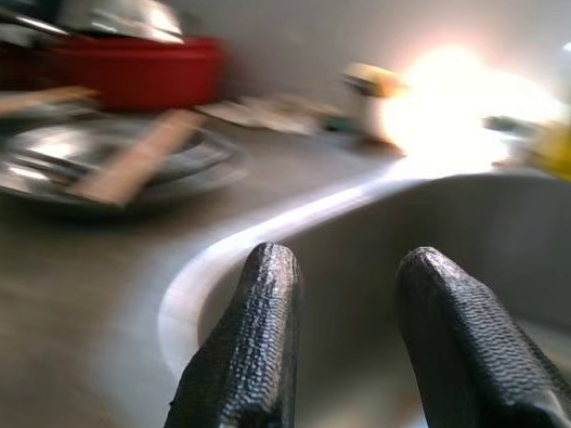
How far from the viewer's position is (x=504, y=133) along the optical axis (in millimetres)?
478

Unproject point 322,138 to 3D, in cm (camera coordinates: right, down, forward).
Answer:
(4.8, -9.8, 56.7)

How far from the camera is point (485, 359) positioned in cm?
6.0

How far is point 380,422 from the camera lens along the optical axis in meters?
0.387

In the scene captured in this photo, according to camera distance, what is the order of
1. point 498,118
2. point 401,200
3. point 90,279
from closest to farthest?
point 90,279, point 401,200, point 498,118

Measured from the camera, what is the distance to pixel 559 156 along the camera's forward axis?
17.13 inches

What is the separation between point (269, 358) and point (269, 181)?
0.344m

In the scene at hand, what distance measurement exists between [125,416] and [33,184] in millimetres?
201

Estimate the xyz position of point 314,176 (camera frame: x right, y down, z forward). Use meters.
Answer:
(0.029, -0.036, 0.419)

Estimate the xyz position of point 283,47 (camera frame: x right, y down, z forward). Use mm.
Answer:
(-2, -303, 807)

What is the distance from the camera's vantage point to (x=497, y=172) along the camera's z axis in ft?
1.479

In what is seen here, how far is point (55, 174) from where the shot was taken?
305 mm

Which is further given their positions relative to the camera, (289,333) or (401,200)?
(401,200)

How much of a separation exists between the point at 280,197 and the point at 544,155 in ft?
0.967

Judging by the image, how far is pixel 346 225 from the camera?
373 mm

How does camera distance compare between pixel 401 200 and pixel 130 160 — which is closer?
pixel 130 160

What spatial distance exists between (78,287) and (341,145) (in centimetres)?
37.0

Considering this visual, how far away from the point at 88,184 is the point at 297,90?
1.887 feet

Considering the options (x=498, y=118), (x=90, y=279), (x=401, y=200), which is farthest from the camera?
(x=498, y=118)

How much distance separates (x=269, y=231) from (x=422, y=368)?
0.234 metres

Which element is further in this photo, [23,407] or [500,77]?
[500,77]

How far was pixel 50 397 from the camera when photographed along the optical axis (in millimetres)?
161

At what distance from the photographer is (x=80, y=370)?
6.84 inches
